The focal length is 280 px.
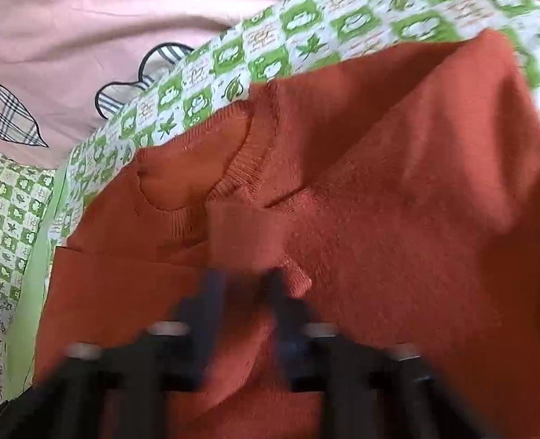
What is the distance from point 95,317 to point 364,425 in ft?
0.77

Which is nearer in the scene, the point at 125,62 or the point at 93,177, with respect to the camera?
the point at 125,62

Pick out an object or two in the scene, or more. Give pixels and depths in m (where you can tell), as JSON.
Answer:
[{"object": "sweater", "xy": [405, 222], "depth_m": 0.121}, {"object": "sleeve cuff", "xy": [245, 236]}]

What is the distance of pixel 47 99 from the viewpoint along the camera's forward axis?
322 millimetres

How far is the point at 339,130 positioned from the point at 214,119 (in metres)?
0.12

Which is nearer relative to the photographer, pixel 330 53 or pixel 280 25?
pixel 330 53

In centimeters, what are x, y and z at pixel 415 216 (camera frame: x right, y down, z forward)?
(6.7, -0.1, 11.9)

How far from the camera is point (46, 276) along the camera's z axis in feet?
1.21

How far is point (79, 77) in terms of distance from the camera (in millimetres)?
300

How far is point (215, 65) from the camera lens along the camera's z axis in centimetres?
25.2

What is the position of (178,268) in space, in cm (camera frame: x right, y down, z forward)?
(-6.2, 3.4, 18.5)

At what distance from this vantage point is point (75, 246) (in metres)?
0.28

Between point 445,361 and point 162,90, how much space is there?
1.162 ft

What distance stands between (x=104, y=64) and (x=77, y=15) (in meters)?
0.09

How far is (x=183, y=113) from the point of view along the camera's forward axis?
0.856 ft

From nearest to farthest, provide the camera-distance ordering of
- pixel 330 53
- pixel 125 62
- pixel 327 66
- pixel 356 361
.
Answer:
pixel 356 361
pixel 327 66
pixel 330 53
pixel 125 62

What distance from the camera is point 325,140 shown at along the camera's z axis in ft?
0.51

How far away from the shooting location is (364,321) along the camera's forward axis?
0.12m
